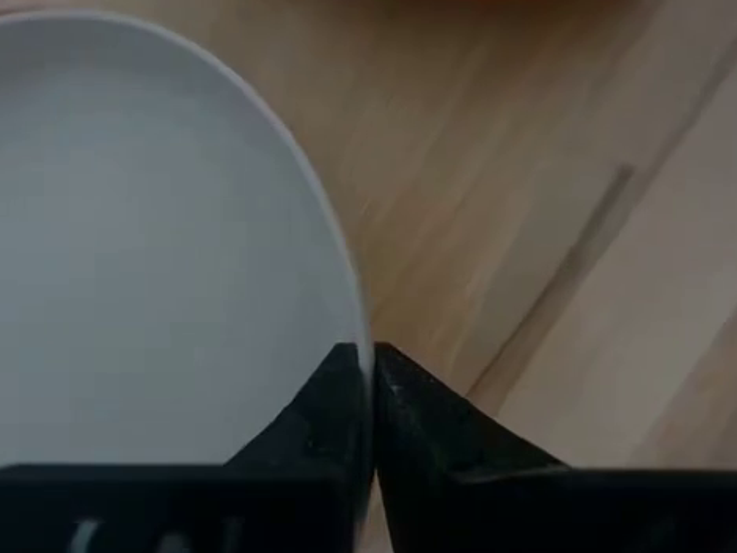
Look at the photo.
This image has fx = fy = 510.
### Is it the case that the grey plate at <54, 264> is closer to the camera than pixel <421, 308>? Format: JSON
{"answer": true}

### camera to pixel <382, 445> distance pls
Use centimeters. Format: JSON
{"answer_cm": 9.1}

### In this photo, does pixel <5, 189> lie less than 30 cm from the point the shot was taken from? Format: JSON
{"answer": true}

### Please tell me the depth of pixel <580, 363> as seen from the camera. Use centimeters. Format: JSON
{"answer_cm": 17.3}

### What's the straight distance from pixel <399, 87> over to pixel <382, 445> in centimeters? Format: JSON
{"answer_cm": 12.8}

